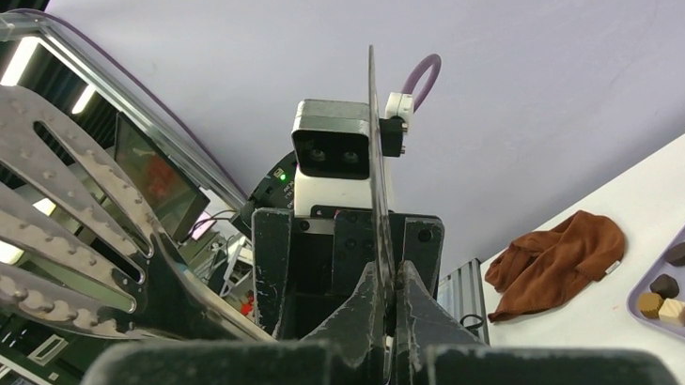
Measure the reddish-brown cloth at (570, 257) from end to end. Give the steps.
True size ~ 22.2 cm
Endpoints: (496, 290), (623, 235)
Size in the image = sqrt((623 - 496)**2 + (290 - 235)**2) = 138 px
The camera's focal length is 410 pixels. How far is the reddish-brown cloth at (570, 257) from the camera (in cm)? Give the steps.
Distance = focal length * true size / size in the image = 410 * 22.2 / 138 = 66.0 cm
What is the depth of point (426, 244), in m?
0.22
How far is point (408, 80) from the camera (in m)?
0.73
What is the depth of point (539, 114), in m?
0.74
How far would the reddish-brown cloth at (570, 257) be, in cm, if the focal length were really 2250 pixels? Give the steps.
Distance = focal length * true size / size in the image = 2250 * 22.2 / 138 = 362.0 cm
